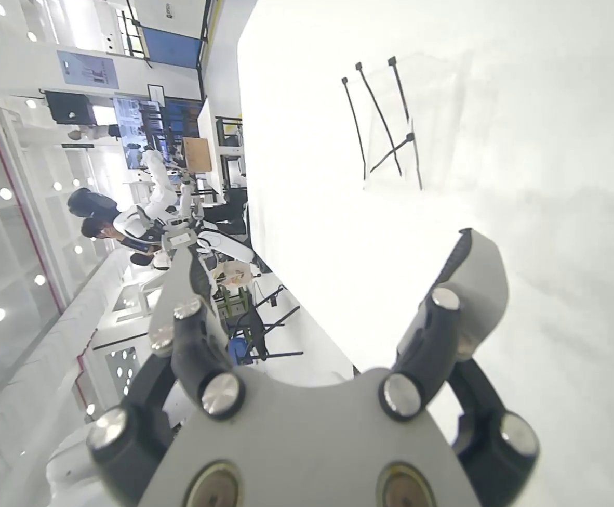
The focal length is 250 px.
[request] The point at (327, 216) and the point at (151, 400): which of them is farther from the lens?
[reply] point at (327, 216)
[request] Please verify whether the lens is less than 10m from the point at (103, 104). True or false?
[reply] True.
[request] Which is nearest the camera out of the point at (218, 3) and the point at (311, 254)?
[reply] point at (311, 254)
